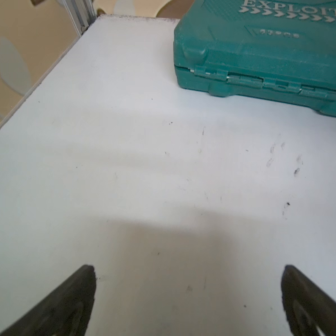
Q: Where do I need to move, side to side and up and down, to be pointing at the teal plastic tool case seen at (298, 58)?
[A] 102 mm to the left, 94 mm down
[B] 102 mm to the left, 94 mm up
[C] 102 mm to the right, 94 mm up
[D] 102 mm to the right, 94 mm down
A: [C]
